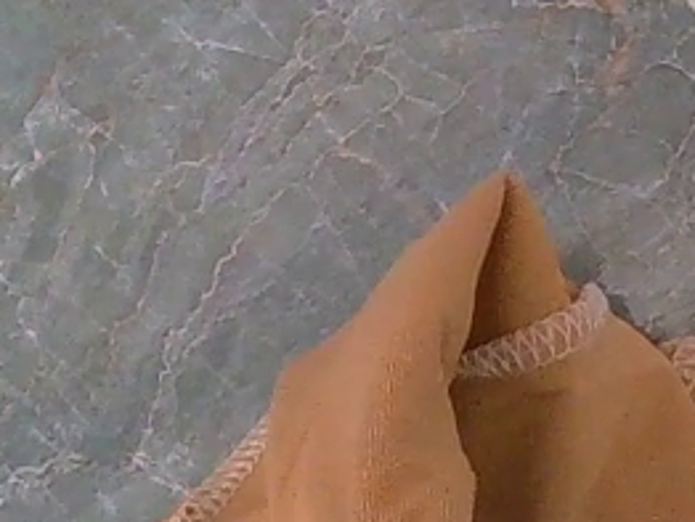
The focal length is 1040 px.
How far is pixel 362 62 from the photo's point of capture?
0.244 m

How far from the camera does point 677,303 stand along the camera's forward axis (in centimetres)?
21.5

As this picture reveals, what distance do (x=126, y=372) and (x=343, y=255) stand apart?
0.061m

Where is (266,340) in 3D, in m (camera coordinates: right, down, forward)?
(-0.018, 0.019, 0.247)

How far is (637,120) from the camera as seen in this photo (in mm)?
221

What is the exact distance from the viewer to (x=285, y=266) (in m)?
0.247

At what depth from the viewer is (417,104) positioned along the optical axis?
23.8 centimetres

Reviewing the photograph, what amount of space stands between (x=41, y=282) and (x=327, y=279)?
2.92 inches

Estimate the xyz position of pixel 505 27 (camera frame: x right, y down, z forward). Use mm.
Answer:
(35, -51, 233)

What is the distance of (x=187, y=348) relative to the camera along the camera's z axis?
9.98 inches

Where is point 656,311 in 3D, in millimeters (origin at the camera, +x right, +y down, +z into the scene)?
(66, 11, 216)

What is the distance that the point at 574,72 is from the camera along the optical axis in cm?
22.7

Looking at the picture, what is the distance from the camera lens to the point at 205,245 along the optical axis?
0.254m

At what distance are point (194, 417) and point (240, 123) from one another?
0.070 m

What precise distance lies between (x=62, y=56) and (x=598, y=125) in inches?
5.21

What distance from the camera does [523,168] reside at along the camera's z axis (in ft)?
0.751

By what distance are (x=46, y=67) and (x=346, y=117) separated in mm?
79

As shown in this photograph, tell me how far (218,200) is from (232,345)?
1.35 inches
